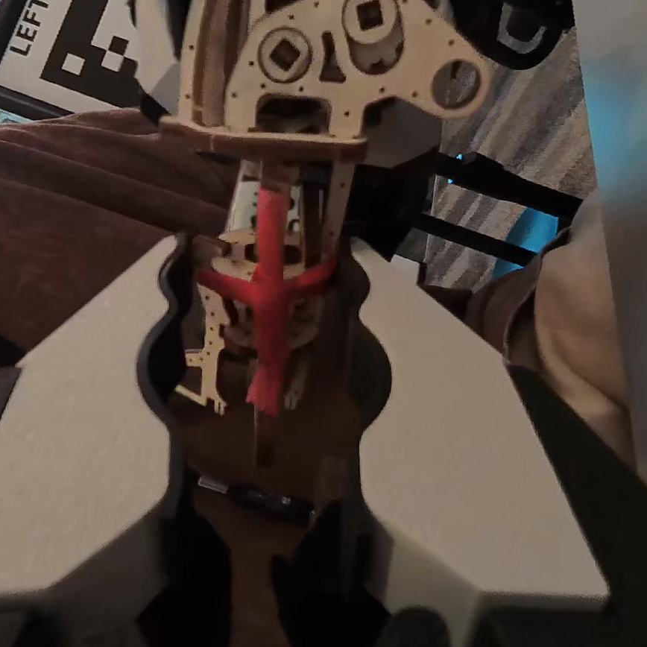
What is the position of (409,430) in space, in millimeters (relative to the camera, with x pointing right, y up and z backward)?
(11, -15, -84)

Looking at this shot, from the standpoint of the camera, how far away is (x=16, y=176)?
35.3cm

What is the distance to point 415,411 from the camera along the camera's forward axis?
0.09 meters

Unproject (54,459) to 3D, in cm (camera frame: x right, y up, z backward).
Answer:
(-3.5, -1.8, -7.6)

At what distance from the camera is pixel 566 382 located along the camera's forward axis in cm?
28.7

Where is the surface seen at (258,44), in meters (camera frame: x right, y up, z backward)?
(-0.012, 0.048, -0.102)

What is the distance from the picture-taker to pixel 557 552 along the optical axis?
0.229 feet

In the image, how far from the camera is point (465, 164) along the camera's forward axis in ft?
2.32

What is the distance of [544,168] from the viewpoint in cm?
186.9

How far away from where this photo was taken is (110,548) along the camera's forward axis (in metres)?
0.07

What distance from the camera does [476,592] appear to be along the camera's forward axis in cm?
6.5

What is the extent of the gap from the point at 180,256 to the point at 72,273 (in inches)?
9.43

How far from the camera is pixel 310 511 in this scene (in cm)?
31.2
